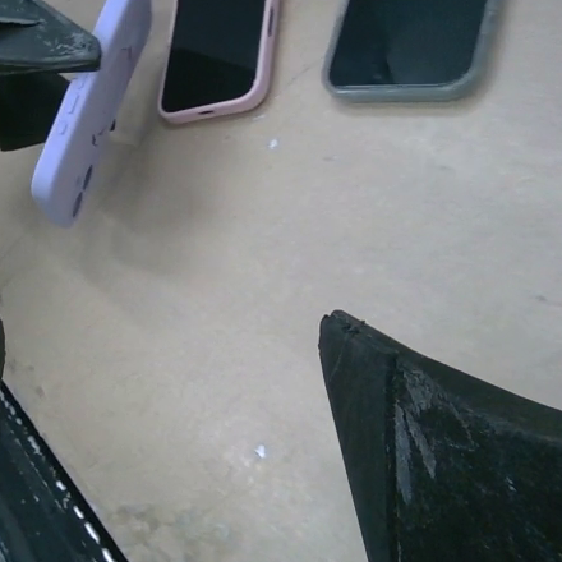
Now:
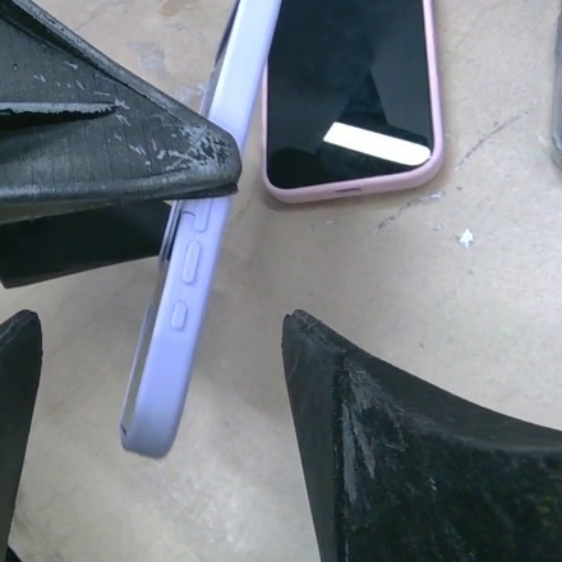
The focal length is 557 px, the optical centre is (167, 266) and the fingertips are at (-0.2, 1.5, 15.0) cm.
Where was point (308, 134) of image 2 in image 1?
[187, 72]
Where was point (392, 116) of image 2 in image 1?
[237, 60]
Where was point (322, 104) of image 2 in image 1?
[199, 50]
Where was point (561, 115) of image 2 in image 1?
[331, 58]
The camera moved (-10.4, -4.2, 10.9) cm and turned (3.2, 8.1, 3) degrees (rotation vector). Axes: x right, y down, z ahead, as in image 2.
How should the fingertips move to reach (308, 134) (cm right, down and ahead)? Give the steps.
Same point in image 1: (187, 72)
Lens distortion: small
With the camera's turn undone = (187, 72) rotated by (-3.2, -8.1, -3) degrees = (99, 106)
Parallax in x = 99 - 308 = -209 px
Pixels from centre = 99 - 167 = -68 px
Depth = (focal length · move right - pixels from centre · move ahead) / parallax = (557 · (-10.4) - (-68) · 10.9) / (-209) = (-5792.8 - (-741.2)) / (-209) = -5051.6 / (-209) = 24.2 cm
Right of the camera = (x - centre x) · depth / focal length = (308 - 167) · 24.2 / 557 = 6.1 cm
Down from the camera = (y - centre y) · depth / focal length = (134 - 266) · 24.2 / 557 = -5.7 cm
Offset = (right, down, depth) - fingertips = (6.1, -5.7, 24.2) - (-0.2, 1.5, 15.0) = (6.3, -7.2, 9.2) cm
Between the fingers? no
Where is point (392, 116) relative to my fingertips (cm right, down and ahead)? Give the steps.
Same point in image 1: (237, 60)
Lens distortion: small
With the camera's turn undone = (237, 60) rotated by (-3.2, -8.1, -3) degrees = (148, 95)
Parallax in x = 148 - 392 = -244 px
Pixels from centre = 148 - 167 = -19 px
Depth = (focal length · move right - pixels from centre · move ahead) / parallax = (557 · (-10.4) - (-19) · 10.9) / (-244) = (-5792.8 - (-207.1)) / (-244) = -5585.7 / (-244) = 22.9 cm
Right of the camera = (x - centre x) · depth / focal length = (392 - 167) · 22.9 / 557 = 9.3 cm
Down from the camera = (y - centre y) · depth / focal length = (116 - 266) · 22.9 / 557 = -6.2 cm
Offset = (right, down, depth) - fingertips = (9.3, -6.2, 22.9) - (-0.2, 1.5, 15.0) = (9.5, -7.7, 7.9) cm
Between the fingers? no
